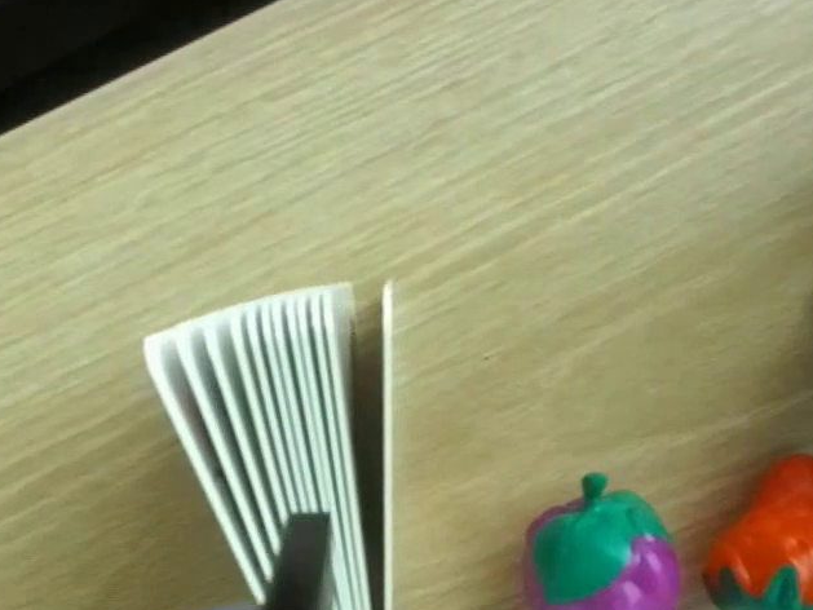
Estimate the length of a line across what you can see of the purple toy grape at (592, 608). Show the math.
Actual size ≈ 3.8 cm
Opposite edges: (531, 608), (676, 608)
Apparent size = 676 − 531 = 145 px
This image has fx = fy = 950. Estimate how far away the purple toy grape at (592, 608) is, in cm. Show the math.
Distance = focal length × actual size ÷ apparent size = 950 × 3.8 ÷ 145 = 24.9 cm
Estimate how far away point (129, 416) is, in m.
0.281
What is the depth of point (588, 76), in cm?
26.8
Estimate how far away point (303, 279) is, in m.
0.276
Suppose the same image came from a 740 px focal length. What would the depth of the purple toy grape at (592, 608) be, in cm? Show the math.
Distance = focal length × actual size ÷ apparent size = 740 × 3.8 ÷ 145 = 19.4 cm
